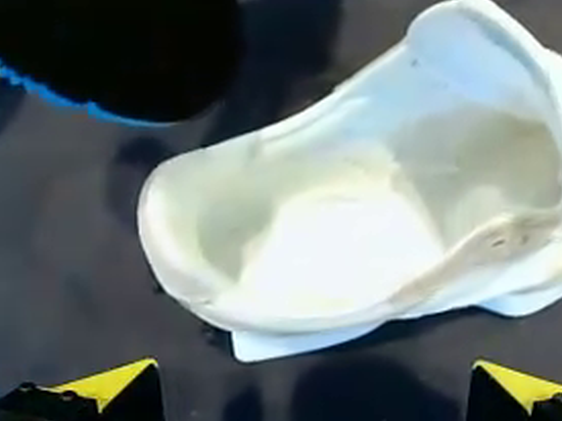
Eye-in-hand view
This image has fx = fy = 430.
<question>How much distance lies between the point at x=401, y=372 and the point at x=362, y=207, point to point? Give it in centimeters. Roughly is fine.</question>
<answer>It's about 10 centimeters.</answer>
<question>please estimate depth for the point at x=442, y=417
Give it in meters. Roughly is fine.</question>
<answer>Roughly 0.20 meters.</answer>
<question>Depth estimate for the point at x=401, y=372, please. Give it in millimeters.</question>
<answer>210 millimeters from the camera.</answer>
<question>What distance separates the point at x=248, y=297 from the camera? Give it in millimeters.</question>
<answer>Depth: 145 millimeters.</answer>
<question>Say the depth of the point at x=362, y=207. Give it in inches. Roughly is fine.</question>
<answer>Its depth is about 7 inches.</answer>
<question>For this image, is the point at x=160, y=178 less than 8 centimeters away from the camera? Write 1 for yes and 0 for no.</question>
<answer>0</answer>
